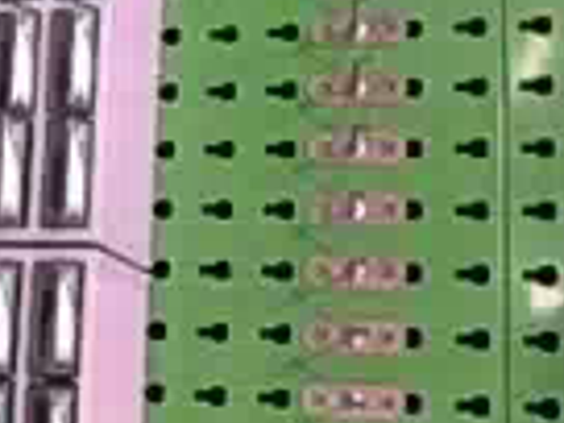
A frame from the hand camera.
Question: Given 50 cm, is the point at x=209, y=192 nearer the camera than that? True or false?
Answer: false

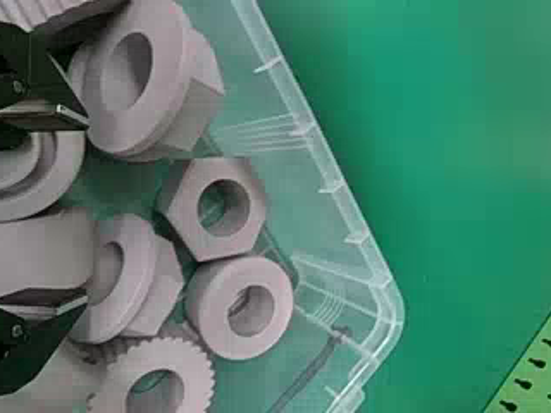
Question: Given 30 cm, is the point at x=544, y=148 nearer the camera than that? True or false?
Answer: false

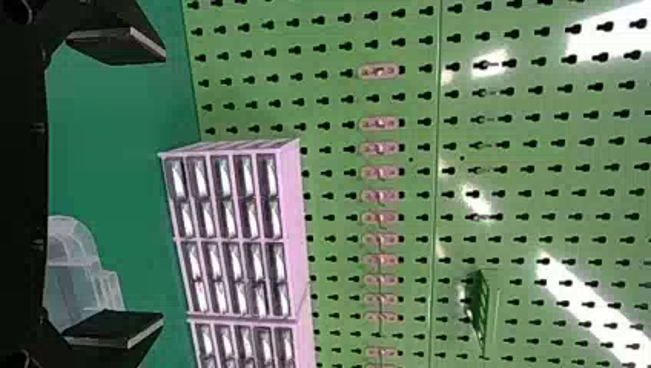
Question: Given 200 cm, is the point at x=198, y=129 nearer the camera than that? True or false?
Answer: true

